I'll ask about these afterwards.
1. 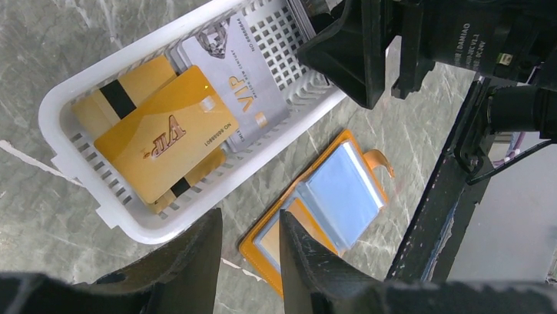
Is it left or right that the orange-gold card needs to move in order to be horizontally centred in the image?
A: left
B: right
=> B
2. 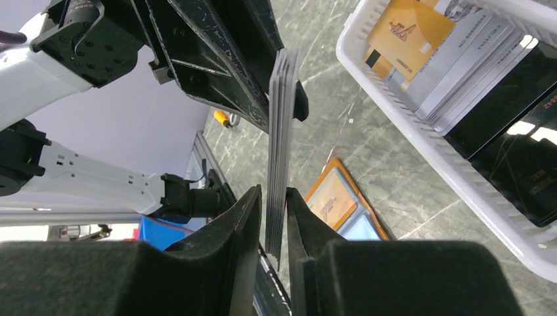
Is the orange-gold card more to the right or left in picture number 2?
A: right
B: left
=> A
